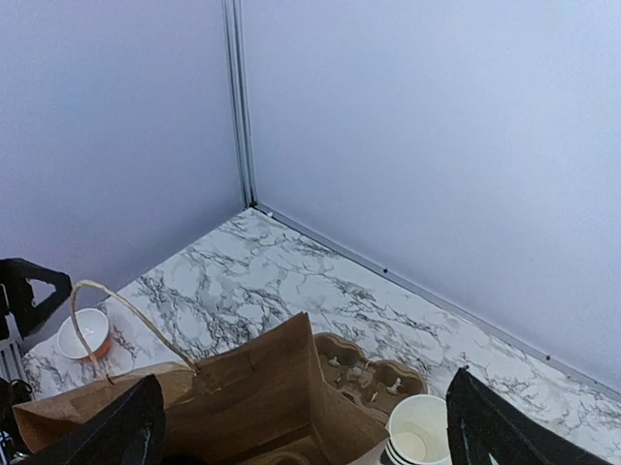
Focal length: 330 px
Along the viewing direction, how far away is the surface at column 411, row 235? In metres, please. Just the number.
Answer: 0.644
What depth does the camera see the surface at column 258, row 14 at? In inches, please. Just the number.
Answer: 24.6
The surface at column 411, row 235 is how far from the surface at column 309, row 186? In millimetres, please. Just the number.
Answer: 270
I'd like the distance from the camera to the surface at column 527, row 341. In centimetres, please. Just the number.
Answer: 54.5
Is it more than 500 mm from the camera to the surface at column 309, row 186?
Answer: Yes
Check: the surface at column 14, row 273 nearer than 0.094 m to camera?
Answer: No
